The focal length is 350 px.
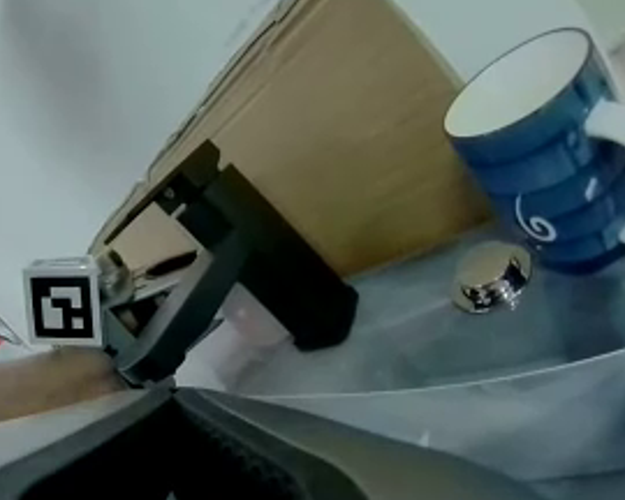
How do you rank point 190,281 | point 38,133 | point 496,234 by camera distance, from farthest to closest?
point 38,133 > point 496,234 > point 190,281

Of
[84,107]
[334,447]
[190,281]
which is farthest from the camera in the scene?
[84,107]

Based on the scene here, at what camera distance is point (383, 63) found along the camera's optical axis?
0.712 feet

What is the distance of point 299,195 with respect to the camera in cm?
30.8

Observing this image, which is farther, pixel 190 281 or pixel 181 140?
pixel 181 140

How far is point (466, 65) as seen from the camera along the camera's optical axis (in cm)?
21.1

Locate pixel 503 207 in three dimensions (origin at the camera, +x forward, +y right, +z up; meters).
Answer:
(0.162, 0.088, 0.018)

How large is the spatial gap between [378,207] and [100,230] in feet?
1.433

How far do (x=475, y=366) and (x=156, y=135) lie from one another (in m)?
0.361

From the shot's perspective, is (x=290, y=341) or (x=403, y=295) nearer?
(x=403, y=295)

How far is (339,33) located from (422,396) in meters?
0.218

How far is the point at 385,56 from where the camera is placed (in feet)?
0.702

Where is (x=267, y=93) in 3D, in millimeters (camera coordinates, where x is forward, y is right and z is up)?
(254, -29, 120)

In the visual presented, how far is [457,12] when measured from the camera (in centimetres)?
19.3

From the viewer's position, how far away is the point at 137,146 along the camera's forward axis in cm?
37.2

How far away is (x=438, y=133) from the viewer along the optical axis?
238mm

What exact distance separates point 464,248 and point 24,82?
0.567 metres

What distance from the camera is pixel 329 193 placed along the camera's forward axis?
0.297 metres

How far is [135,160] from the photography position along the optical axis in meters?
0.388

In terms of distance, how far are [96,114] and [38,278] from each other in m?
0.251

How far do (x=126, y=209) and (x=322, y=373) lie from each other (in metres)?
0.341

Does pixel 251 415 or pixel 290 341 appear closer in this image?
pixel 251 415

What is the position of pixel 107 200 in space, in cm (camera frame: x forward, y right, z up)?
(45.9, -30.4, 7.5)
